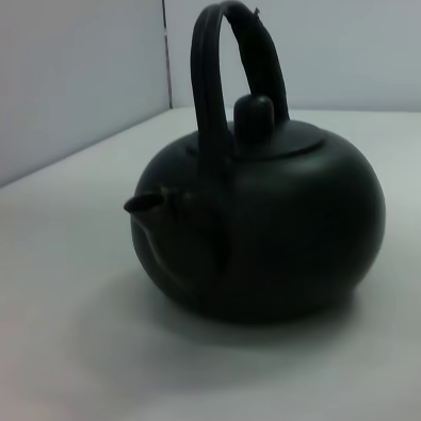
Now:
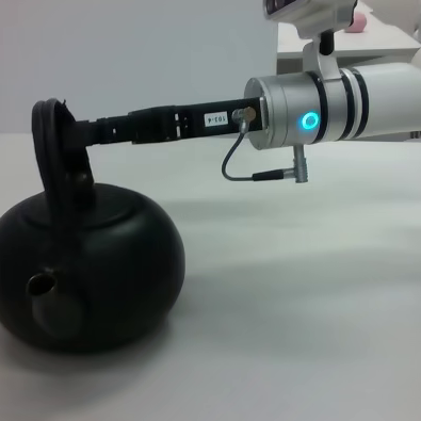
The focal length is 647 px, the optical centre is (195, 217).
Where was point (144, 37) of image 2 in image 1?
out of view
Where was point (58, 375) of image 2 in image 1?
[207, 341]
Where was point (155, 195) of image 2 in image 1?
hidden
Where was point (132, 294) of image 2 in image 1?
[305, 246]
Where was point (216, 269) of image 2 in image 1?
[420, 247]
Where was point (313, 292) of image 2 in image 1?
out of view
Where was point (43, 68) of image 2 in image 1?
hidden
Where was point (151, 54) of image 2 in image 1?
[358, 18]
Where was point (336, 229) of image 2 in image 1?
out of view
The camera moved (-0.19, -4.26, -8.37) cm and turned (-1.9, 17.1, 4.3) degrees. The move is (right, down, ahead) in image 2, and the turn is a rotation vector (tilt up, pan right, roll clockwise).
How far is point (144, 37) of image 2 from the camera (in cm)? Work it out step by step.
In image 1: out of view, so can't triangulate
Estimated depth ≈ 79.5 cm
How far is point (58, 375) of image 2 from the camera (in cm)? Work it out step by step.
In image 1: (207, 341)
Lens distortion: small
Corrected for the turn = (207, 341) rotated by (1.9, -17.1, -4.3) degrees = (19, 329)
Disparity in y = 329 − 375 = -46 px
Pixels from centre = 329 − 217 = 112 px
Depth = (focal length × move down − pixels from centre × move ahead) / disparity = (647 × (-4.26) − 112 × (-8.37)) / (-46) = (-2756.22 − (-937.44)) / (-46) = -1818.78 / (-46) = 39.5 cm
